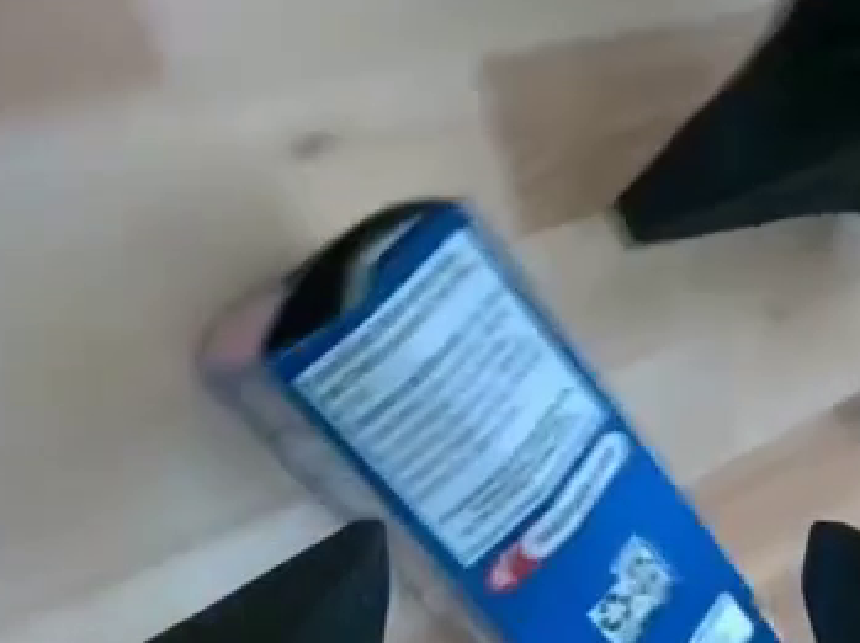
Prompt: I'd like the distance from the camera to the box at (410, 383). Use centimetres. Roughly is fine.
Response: 13

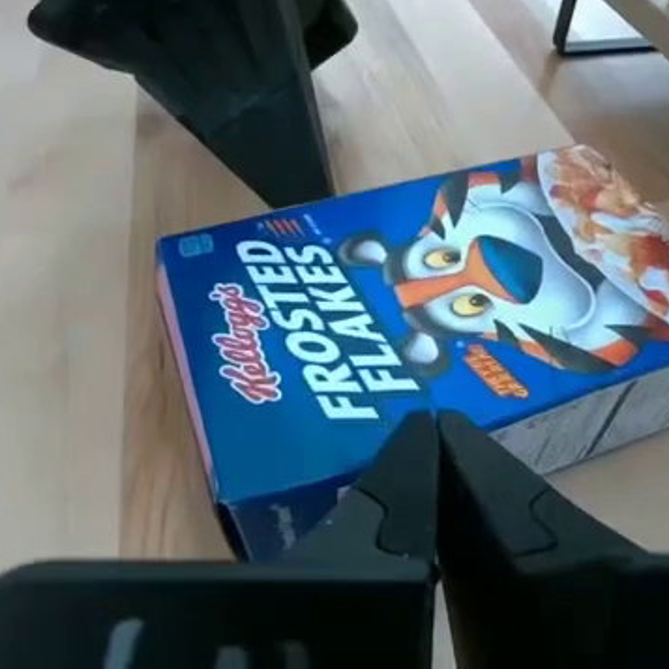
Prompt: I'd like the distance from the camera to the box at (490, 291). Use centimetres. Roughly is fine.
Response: 15

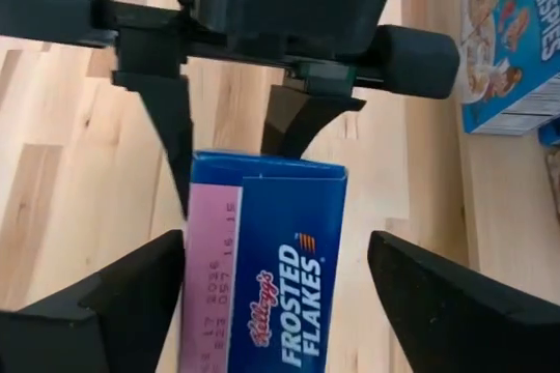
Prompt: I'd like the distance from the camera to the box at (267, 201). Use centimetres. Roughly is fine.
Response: 8

